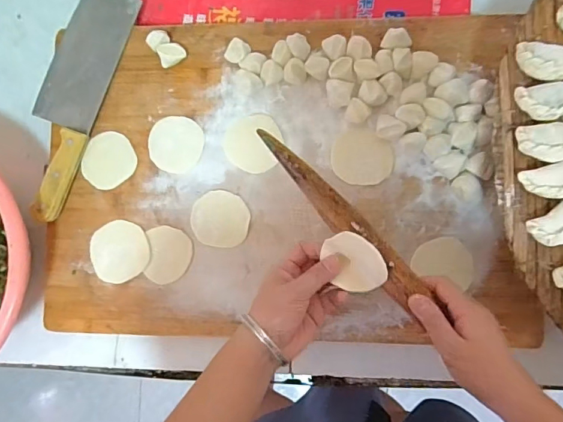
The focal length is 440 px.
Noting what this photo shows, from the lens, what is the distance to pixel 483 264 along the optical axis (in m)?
0.480

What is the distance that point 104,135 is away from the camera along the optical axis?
51.6cm

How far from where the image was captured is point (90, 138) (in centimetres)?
51.7

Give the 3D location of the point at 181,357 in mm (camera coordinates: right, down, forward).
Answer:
(-125, 183, 543)

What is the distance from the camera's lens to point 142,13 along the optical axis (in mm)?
545

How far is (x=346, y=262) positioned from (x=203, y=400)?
17.3cm

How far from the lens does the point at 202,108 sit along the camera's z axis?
0.516 meters

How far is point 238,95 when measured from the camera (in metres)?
0.514

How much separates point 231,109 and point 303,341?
0.274 meters

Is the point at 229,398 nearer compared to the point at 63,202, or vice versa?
the point at 229,398

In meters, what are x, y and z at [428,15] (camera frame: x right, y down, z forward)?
(0.176, -0.234, 0.523)

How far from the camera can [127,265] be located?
50.5 cm

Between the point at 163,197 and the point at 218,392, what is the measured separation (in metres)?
0.240

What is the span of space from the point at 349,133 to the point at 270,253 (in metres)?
0.164

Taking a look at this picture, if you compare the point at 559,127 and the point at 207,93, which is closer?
the point at 559,127

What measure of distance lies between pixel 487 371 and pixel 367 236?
0.146 metres

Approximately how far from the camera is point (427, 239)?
0.489 meters

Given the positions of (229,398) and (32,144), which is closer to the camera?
(229,398)

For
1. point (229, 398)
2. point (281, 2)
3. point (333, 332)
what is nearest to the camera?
point (229, 398)

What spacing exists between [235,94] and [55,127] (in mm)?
219

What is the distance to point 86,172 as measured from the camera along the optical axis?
51.7 centimetres

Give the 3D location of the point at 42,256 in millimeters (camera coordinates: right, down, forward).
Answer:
(-293, 56, 533)

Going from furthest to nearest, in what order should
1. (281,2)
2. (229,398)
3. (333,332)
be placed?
(281,2) > (333,332) > (229,398)
